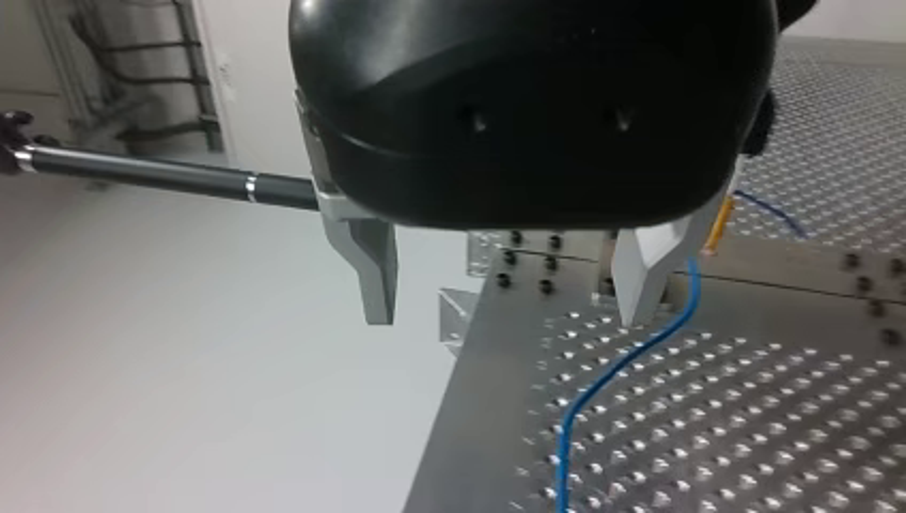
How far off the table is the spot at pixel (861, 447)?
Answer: approx. 0.000m
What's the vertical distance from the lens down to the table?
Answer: approx. 0.255m
